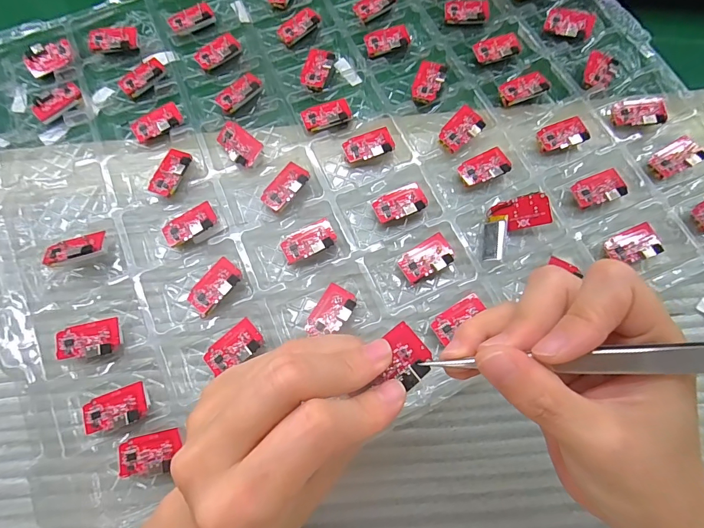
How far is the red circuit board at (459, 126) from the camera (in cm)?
28.0
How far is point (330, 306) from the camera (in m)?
0.24
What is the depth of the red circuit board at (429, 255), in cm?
25.4
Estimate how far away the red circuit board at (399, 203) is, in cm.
26.3
